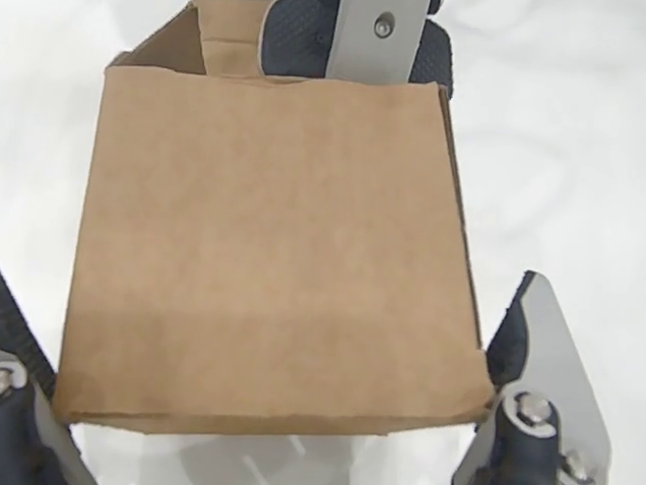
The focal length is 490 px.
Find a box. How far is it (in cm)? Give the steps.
Position in the image: (272, 255)
Opposite edges: (82, 214), (461, 218)
Span in the image = √((461 − 82)² + (218 − 214)²) = 379 px
Actual span ≈ 8.2 cm
Distance from the camera = focal length × actual span / span in the image = 490 × 8.2 / 379 = 10.6 cm
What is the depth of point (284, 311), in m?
0.10
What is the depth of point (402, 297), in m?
0.10
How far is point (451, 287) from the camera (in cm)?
10.2
